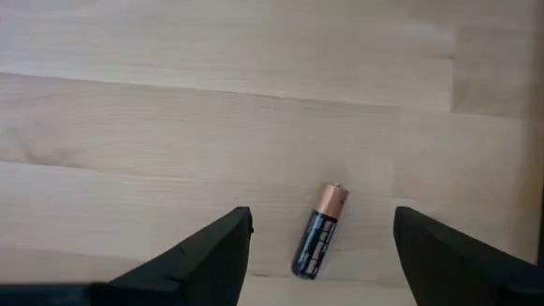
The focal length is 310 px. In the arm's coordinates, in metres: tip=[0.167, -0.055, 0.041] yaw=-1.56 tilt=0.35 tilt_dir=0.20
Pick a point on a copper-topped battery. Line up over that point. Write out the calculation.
Copper-topped battery: at (335, 193)
Where the gripper would land: (325, 202)
Offset right in the picture ≈ 0.005 m
Offset up in the picture ≈ 0.004 m
Picture right, in the arm's axes = (cos(yaw), sin(yaw)) = (cos(-1.56), sin(-1.56)) = (0.011, -1.000)
Picture up, in the arm's axes = (-sin(yaw), cos(yaw)) = (1.000, 0.011)
Move = offset right · picture right + offset up · picture up = 0.005 · (0.011, -1.000) + 0.004 · (1.000, 0.011) = (0.004, -0.005) m
Target = tip + move = (0.167, -0.055) + (0.004, -0.005) = (0.171, -0.060) m
Length of the move = √(0.004² + (-0.005)²) = 0.006 m
Already lined up (within 0.02 m)? 0.006 < 0.02, so yes
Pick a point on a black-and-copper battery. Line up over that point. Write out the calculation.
Black-and-copper battery: at (323, 220)
Where the gripper would land: (325, 202)
Offset right in the picture ≈ -0.001 m
Offset up in the picture ≈ -0.009 m
Picture right, in the arm's axes = (cos(yaw), sin(yaw)) = (cos(-1.56), sin(-1.56)) = (0.011, -1.000)
Picture up, in the arm's axes = (-sin(yaw), cos(yaw)) = (1.000, 0.011)
Move = offset right · picture right + offset up · picture up = -0.001 · (0.011, -1.000) + (-0.009) · (1.000, 0.011) = (-0.009, 0.001) m
Target = tip + move = (0.167, -0.055) + (-0.009, 0.001) = (0.158, -0.054) m
Length of the move = √((-0.009)² + 0.001²) = 0.009 m
Already lined up (within 0.02 m)? 0.009 < 0.02, so yes
